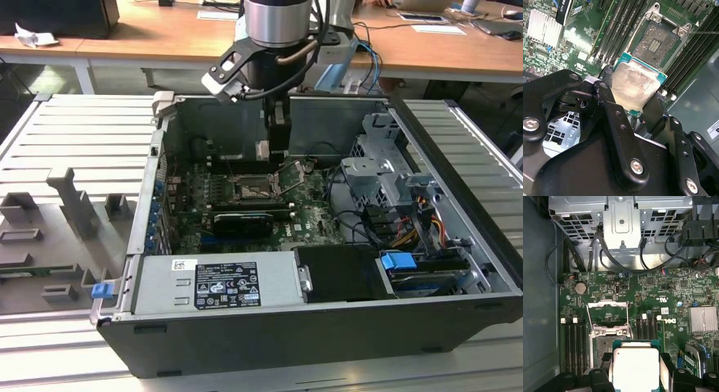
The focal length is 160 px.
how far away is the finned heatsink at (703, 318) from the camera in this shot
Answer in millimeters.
265 millimetres

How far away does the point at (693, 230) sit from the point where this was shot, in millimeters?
212 millimetres

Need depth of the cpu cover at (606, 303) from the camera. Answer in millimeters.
239 millimetres

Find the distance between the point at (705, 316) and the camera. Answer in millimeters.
265 millimetres

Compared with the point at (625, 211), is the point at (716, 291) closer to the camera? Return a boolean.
false

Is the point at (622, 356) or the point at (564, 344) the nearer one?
the point at (622, 356)

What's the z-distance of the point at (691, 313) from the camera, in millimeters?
266 millimetres

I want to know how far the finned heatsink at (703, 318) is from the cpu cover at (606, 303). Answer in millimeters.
165 millimetres

